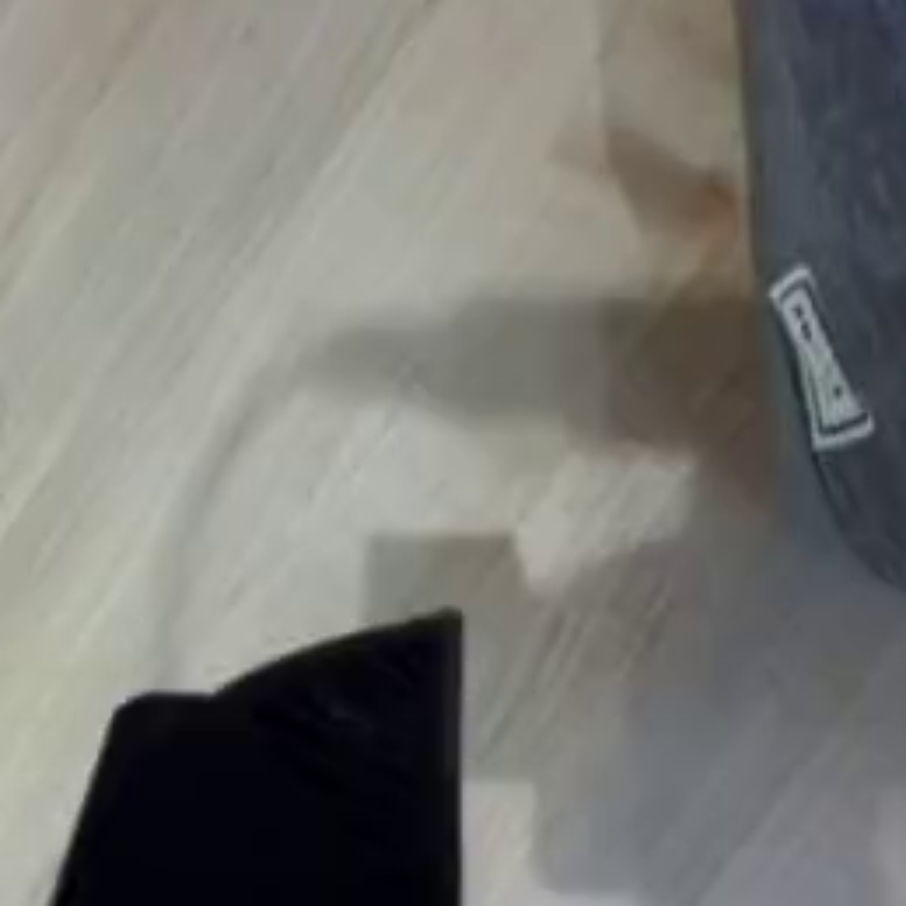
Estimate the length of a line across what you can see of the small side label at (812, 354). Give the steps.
Actual size ≈ 3.9 cm
Edges: (783, 273), (845, 444)
Size in the image = sqrt((845 - 783)^2 + (444 - 273)^2) = 182 px
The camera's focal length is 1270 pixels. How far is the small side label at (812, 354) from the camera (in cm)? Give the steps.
Distance from the camera = focal length * actual size / size in the image = 1270 * 3.9 / 182 = 27.2 cm
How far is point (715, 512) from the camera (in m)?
0.311
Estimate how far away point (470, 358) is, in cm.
31.6
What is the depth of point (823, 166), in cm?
24.5
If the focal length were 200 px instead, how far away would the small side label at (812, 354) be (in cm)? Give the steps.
Distance from the camera = focal length * actual size / size in the image = 200 * 3.9 / 182 = 4.3 cm
